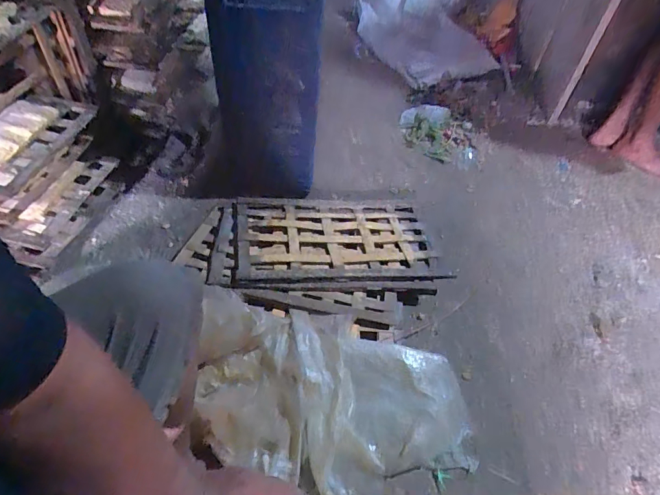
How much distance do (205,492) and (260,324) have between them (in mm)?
334

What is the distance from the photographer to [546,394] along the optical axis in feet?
2.845

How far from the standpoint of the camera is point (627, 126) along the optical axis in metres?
1.542

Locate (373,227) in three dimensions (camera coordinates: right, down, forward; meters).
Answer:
(0.120, -0.054, 1.122)

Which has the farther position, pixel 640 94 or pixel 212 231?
pixel 640 94

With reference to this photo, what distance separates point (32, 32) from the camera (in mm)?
885

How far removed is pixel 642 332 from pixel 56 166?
1470 mm

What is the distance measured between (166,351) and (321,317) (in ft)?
1.551

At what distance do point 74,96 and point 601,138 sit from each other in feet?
5.812

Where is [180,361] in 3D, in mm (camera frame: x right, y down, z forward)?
(-164, 125, 448)

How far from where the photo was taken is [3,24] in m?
0.719

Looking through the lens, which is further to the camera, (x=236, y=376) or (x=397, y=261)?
(x=397, y=261)

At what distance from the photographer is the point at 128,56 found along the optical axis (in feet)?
3.491

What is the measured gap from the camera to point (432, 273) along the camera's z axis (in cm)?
99.1

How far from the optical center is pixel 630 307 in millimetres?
1052

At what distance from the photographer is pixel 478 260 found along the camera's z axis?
112.8 cm

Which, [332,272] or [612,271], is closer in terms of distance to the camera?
[332,272]

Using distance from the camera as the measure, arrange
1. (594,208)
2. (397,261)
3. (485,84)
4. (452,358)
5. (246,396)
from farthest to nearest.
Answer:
(485,84), (594,208), (397,261), (452,358), (246,396)

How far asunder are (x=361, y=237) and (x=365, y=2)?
143.1cm

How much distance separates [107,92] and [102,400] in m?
1.045

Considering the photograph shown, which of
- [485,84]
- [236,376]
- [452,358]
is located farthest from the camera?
[485,84]

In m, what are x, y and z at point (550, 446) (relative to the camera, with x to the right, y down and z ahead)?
(0.434, 0.391, 0.804)

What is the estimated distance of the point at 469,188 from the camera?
4.216ft
